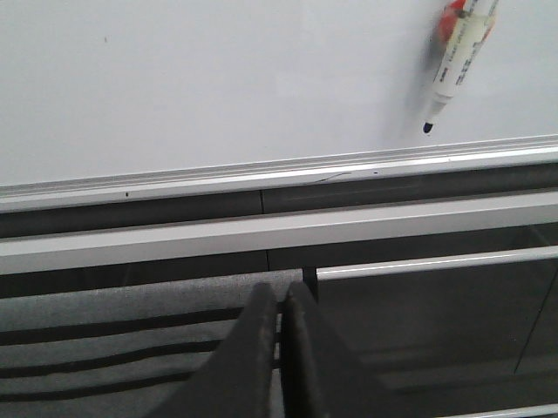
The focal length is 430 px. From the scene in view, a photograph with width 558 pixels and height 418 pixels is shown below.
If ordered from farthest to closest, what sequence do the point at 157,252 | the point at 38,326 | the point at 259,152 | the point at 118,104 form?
the point at 38,326
the point at 157,252
the point at 259,152
the point at 118,104

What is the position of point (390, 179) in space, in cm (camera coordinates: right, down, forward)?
(7.7, -0.8, 29.8)

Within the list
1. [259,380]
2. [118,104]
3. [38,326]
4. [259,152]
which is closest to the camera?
[259,380]

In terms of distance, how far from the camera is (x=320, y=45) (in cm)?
24.1

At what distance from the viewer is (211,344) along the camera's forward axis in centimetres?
37.8

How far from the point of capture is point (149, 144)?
26.8 cm

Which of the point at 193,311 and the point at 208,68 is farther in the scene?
the point at 193,311

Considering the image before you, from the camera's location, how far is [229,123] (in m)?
0.264

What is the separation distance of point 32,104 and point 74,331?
19.8 cm

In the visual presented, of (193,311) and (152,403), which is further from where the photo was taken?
(152,403)

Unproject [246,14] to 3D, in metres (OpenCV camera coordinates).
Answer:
(-0.018, -0.094, 0.229)

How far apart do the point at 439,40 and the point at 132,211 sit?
225 millimetres

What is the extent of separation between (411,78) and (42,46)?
207 mm

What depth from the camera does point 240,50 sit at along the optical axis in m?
0.239

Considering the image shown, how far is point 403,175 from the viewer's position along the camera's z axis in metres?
0.291

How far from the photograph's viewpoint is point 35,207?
0.287m

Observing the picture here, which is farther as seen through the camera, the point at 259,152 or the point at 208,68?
the point at 259,152

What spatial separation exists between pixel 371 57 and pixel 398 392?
411 millimetres

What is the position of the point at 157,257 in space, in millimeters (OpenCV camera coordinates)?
(-90, 48, 317)

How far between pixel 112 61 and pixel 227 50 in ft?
0.208

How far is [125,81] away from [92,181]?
2.95 inches

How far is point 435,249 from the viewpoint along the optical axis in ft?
1.133

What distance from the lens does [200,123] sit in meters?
0.263
